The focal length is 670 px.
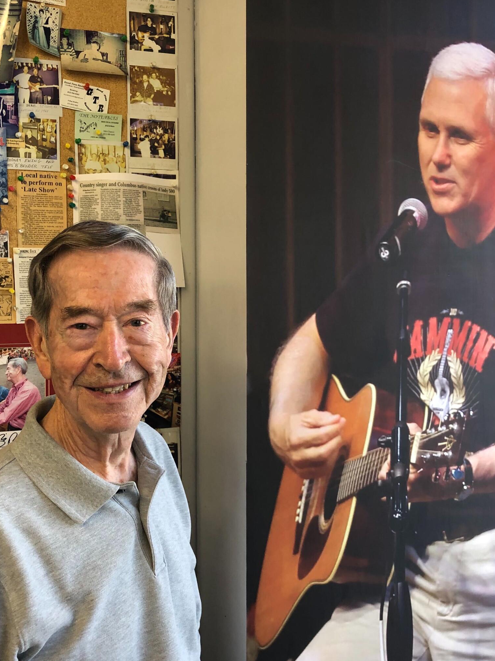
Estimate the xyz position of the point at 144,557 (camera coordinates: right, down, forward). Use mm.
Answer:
(-161, 355, 1052)

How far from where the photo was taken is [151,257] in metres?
1.06

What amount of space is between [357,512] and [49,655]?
616 millimetres

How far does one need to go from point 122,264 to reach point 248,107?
391mm

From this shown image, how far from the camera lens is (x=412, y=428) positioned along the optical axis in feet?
4.47

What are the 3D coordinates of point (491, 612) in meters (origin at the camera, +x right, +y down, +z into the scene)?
(0.53, 0.61, 1.48)

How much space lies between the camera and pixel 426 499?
1.38 m

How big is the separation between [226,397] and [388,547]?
44cm

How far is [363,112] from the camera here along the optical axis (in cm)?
127

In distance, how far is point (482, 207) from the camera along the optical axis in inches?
55.9

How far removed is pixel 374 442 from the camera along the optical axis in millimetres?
1318

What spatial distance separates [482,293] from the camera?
1.43m

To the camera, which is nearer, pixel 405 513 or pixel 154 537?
pixel 154 537

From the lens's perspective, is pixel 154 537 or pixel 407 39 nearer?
pixel 154 537

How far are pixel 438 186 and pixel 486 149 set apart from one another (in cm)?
15

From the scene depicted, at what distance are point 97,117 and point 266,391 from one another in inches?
26.9

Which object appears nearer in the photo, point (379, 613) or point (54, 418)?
point (54, 418)

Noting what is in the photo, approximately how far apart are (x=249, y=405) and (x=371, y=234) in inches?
16.0

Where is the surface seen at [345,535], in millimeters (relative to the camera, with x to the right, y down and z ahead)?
(186, 389, 1290)

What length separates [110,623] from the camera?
0.99 metres

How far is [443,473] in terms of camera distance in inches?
55.2
